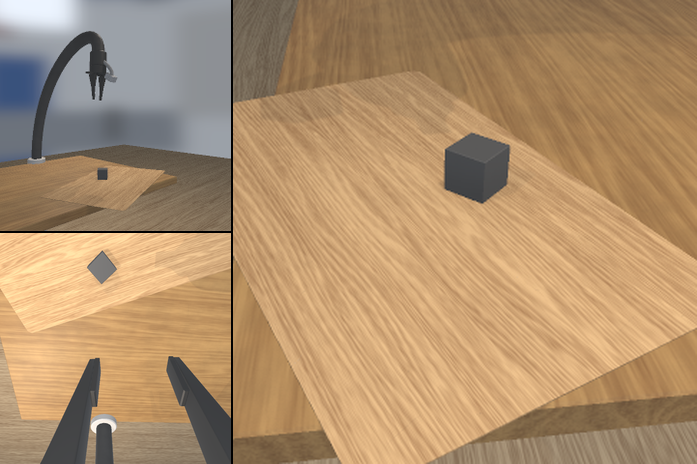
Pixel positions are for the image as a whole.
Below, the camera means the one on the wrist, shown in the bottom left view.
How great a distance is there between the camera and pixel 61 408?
56.2cm

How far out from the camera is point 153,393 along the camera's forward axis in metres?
0.56

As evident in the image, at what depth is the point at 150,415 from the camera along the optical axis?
0.61m

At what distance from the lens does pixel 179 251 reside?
0.35 metres

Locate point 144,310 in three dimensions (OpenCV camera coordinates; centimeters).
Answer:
(6.6, -8.9, 40.7)

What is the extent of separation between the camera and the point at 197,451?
2234 mm

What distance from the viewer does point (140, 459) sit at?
7.386 ft

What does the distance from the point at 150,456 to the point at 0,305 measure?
2459 mm

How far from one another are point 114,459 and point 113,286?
2.38 m

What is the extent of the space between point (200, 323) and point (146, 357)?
0.517 feet

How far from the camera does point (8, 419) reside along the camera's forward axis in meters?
1.68

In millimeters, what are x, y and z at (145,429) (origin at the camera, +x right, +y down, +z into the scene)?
(328, 887, 1911)

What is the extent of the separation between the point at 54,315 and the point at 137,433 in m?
1.89

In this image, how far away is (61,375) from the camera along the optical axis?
490mm
